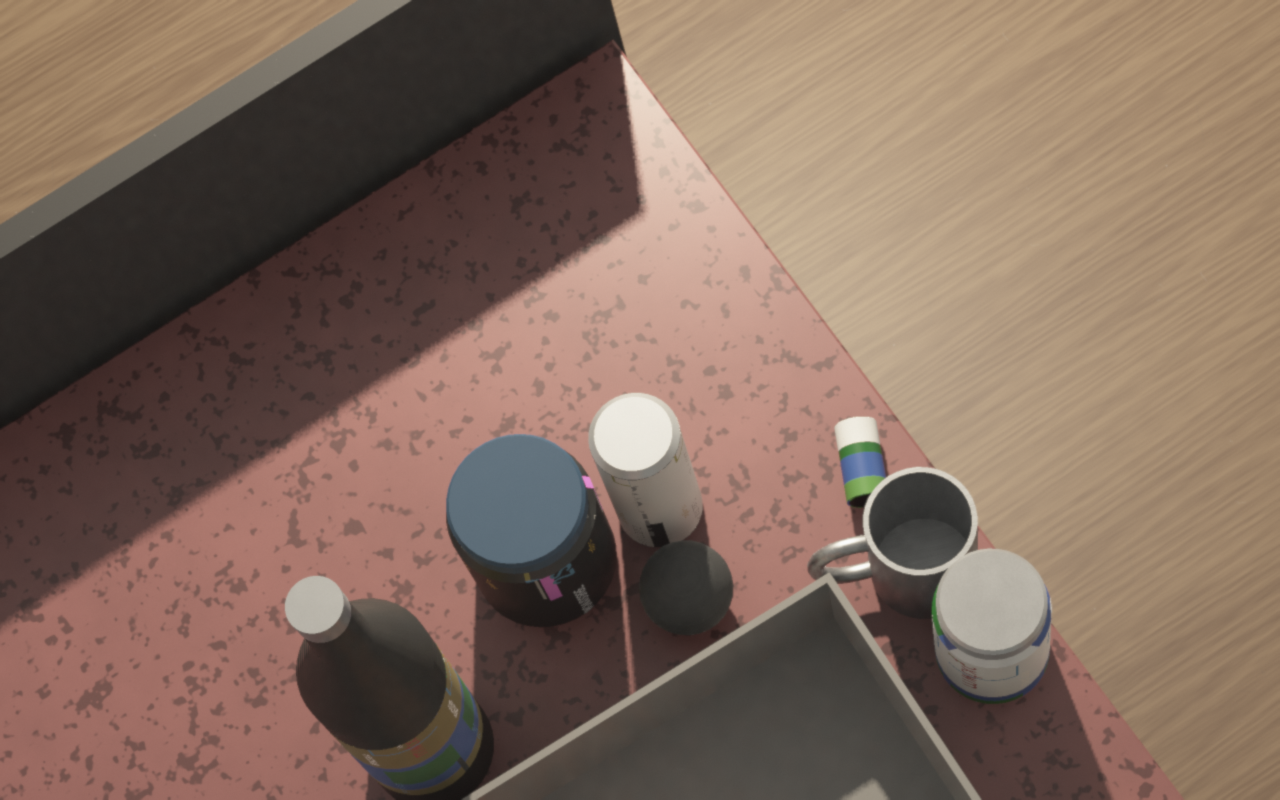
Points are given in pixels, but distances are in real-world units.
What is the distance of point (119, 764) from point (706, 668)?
14.66 inches

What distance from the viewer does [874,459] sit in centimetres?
163.0

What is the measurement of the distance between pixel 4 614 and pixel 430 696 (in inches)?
14.70

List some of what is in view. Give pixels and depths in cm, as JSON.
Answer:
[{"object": "can", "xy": [646, 469], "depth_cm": 152.8}, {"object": "battery", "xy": [859, 458], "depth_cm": 162.8}]

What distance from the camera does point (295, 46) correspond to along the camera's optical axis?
64.17 inches

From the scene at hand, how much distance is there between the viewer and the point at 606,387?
1.694 m

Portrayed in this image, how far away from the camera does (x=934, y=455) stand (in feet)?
7.884

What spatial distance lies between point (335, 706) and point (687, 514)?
28.7 centimetres

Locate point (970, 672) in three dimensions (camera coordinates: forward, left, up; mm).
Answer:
(1530, -188, -155)

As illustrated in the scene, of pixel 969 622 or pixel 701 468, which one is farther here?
pixel 701 468

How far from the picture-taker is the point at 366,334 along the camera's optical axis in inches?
68.03

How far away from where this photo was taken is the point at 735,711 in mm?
1605

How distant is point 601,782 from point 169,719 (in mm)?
273

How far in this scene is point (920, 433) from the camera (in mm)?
2412

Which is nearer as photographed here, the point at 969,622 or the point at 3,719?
the point at 969,622

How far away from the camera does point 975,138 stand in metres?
2.510

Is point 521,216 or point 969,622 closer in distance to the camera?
point 969,622

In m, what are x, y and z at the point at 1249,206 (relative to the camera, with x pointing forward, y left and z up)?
(2.451, -0.555, 0.176)
